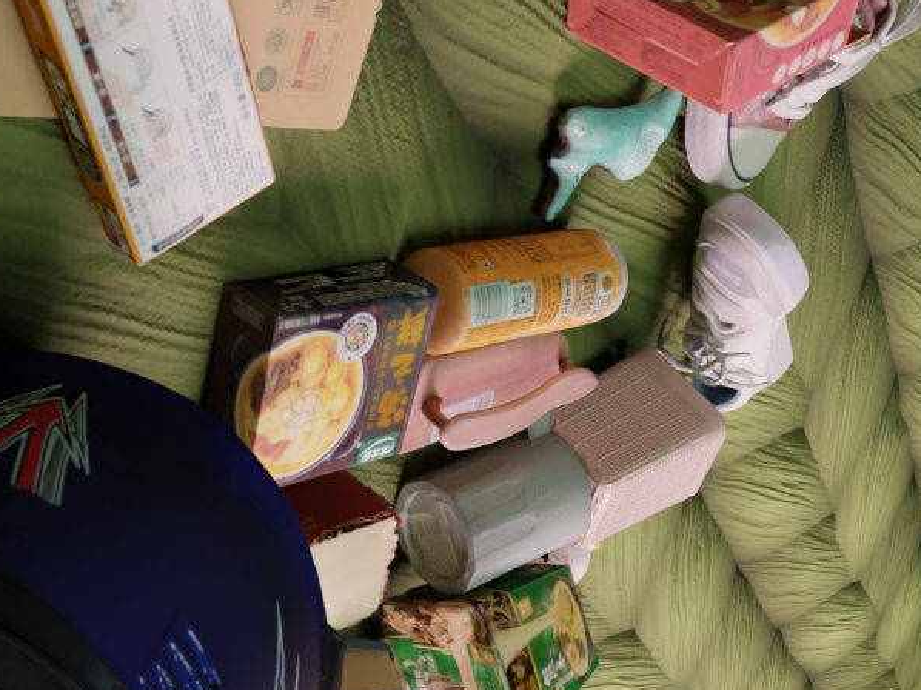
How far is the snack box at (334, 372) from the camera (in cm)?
74.4
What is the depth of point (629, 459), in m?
0.934
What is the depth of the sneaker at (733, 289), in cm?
99.0
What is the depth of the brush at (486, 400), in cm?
83.8
